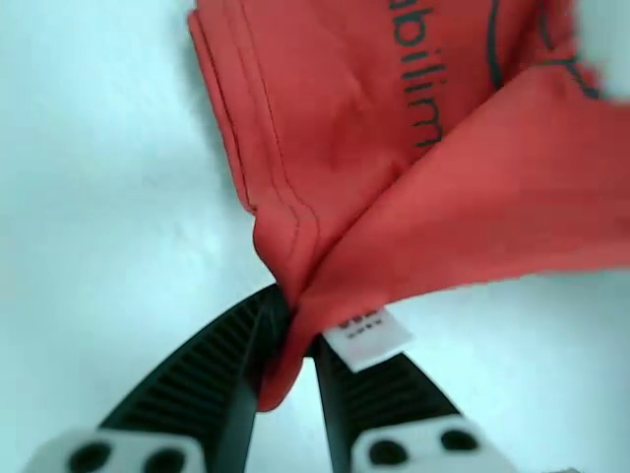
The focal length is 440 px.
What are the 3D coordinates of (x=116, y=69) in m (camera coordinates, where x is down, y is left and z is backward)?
(-0.080, 0.096, -0.215)

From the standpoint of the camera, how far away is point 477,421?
0.790 ft

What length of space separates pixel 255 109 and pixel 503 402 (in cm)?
19.5

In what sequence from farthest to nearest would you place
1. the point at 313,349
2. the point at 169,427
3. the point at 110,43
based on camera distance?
1. the point at 110,43
2. the point at 313,349
3. the point at 169,427

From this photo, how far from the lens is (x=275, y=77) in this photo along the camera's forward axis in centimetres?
18.7

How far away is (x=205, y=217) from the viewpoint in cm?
23.0

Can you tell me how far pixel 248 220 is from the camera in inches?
8.97

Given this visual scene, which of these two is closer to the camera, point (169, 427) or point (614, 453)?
point (169, 427)

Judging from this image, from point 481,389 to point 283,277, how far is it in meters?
0.156

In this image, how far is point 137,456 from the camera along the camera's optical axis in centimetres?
7.0

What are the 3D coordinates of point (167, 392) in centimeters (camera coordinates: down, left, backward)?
(3.1, 2.9, -8.9)

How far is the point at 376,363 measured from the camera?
0.100 meters

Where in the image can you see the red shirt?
(395, 177)

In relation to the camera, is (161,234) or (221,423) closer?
(221,423)

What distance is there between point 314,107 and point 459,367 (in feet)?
0.498

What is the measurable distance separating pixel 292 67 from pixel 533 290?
156mm

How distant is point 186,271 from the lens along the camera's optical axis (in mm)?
239

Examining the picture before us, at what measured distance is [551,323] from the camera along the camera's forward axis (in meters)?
0.224
